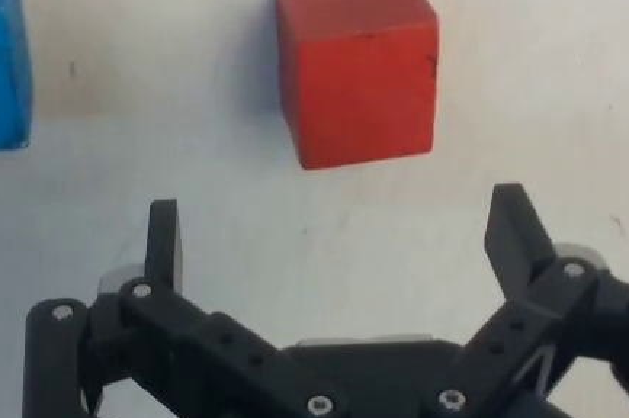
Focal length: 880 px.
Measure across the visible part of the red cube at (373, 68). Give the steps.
Physical size ≈ 5.8 cm
Endpoints: (280, 74), (437, 64)
Size in pixels = sqrt((437 - 280)^2 + (74 - 64)^2) = 157 px
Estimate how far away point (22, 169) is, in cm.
36.5
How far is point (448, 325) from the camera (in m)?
0.45
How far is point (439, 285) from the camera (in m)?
0.43
